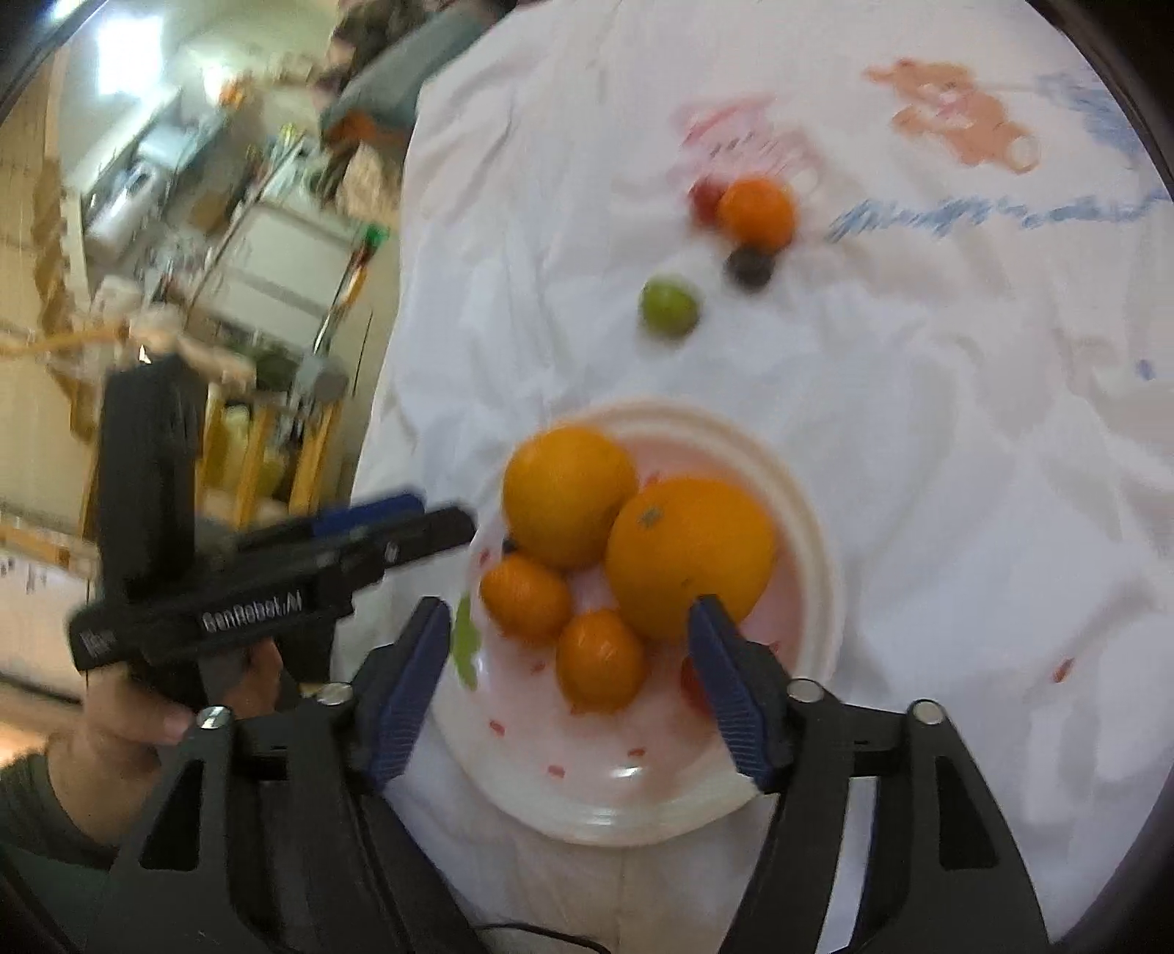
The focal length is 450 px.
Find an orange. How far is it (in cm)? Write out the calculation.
Location: (569, 481)
Endpoints: (531, 555), (597, 430)
Apparent span = √((597 - 531)² + (555 - 430)²) = 141 px
True span ≈ 6.1 cm
Depth = focal length × true span / apparent span = 450 × 6.1 / 141 = 19.5 cm
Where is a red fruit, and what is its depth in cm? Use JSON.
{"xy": [706, 194], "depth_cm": 21.6}
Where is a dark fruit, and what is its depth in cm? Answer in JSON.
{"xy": [748, 266], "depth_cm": 20.0}
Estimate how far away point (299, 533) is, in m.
0.19
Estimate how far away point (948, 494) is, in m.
0.12
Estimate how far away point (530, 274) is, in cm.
29.4
